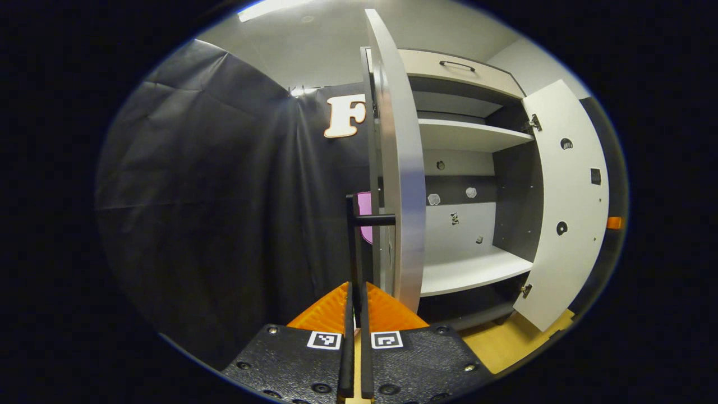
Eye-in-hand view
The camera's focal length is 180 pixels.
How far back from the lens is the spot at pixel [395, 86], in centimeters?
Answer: 11.5 centimeters
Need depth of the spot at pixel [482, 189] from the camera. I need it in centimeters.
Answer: 57.6 centimeters
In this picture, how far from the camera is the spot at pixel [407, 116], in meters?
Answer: 0.118 meters
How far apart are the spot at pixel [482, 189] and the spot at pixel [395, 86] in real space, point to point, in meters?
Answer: 0.645 meters
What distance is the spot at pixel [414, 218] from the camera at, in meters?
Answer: 0.124 meters
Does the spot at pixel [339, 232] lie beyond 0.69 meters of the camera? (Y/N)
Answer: Y
